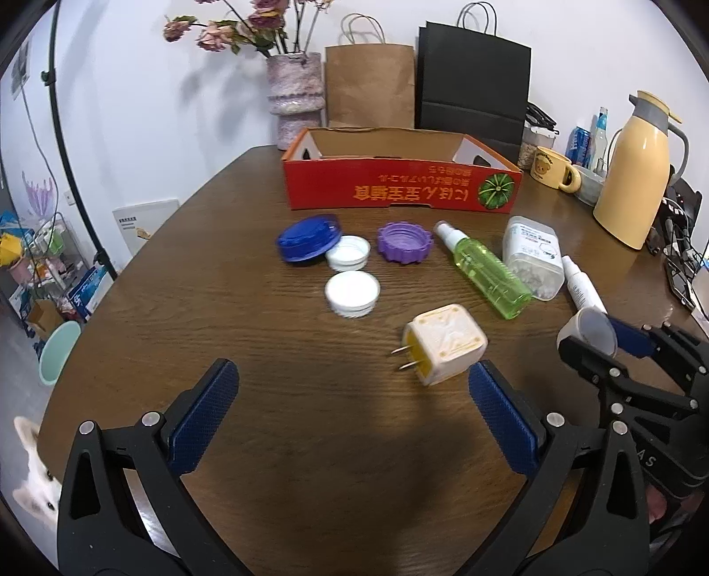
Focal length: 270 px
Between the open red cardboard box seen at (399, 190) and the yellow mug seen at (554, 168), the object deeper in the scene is the yellow mug.
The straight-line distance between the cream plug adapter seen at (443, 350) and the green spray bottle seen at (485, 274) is 10.1 centimetres.
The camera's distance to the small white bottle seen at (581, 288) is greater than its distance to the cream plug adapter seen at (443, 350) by 5.1 centimetres.
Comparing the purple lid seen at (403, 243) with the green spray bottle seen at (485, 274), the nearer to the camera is the green spray bottle.
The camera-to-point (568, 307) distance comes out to 21.8 centimetres.
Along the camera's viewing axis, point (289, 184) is 32.2 centimetres out.
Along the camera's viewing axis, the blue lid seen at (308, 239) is 24.7 centimetres out.
